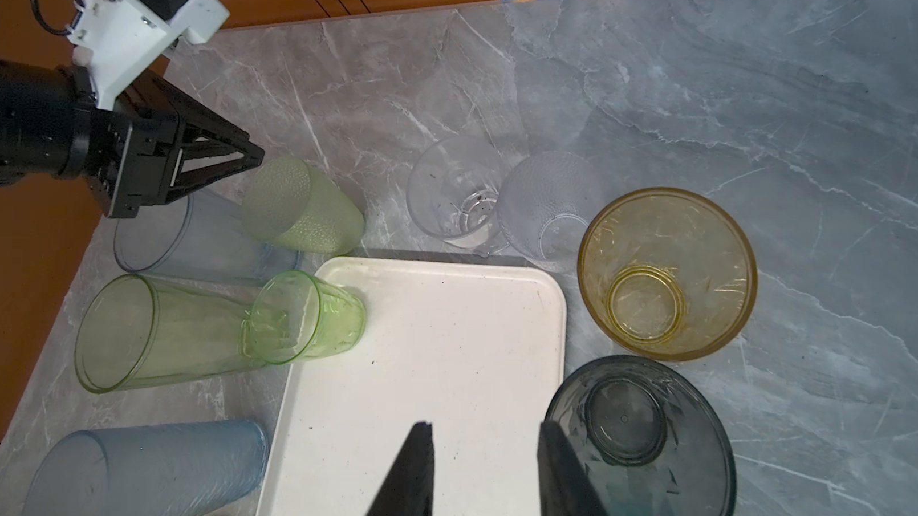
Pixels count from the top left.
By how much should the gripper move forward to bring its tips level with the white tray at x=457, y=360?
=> That'd be 19.8 cm.
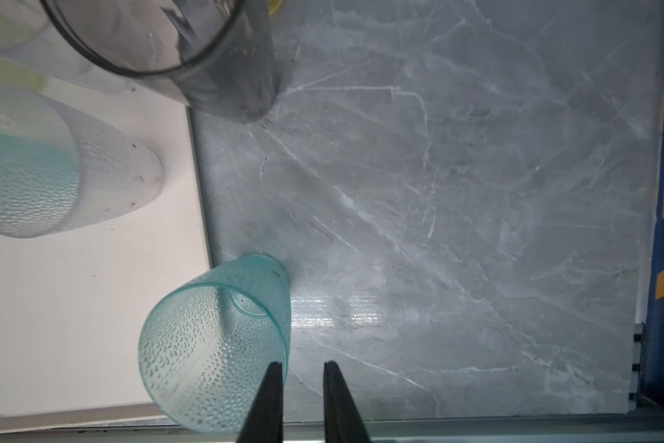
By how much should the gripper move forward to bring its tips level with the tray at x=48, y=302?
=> That'd be 13.7 cm.
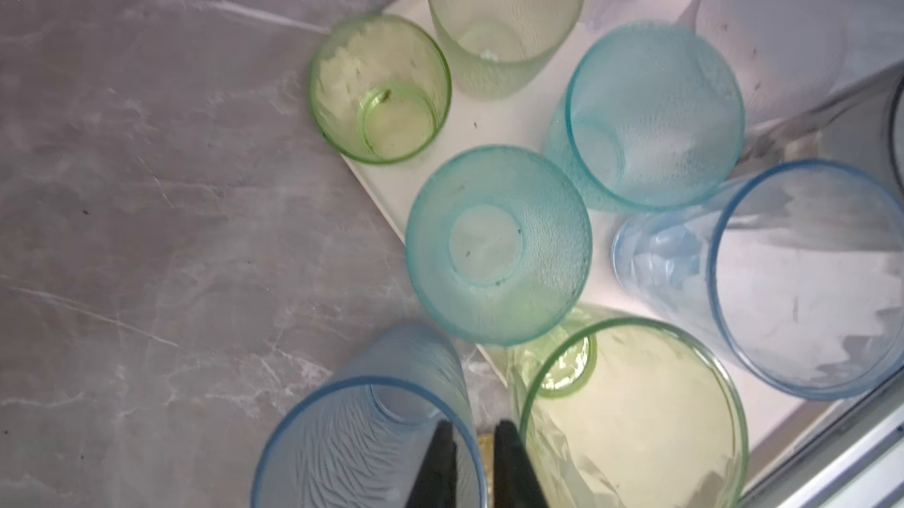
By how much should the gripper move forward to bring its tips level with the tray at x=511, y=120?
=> That'd be 23.2 cm.
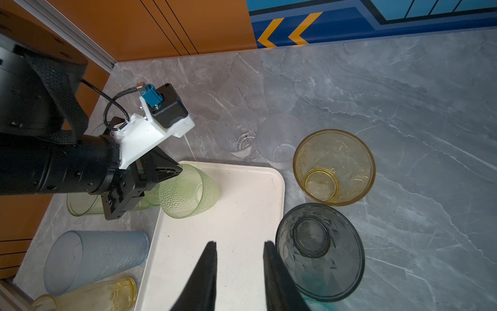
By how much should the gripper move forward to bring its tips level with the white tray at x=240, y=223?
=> That'd be 18.3 cm.
